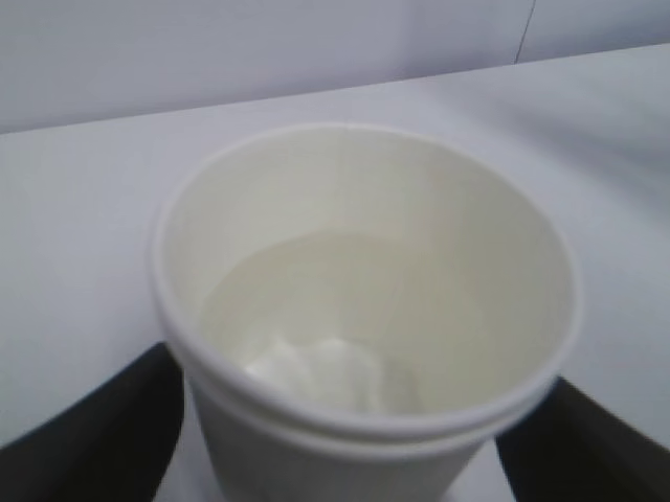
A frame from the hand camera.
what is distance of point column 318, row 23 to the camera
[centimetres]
33.8 centimetres.
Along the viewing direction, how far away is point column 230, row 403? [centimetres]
8.5 centimetres.
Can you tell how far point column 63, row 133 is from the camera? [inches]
10.9 inches.
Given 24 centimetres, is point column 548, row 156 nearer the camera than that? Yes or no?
No.
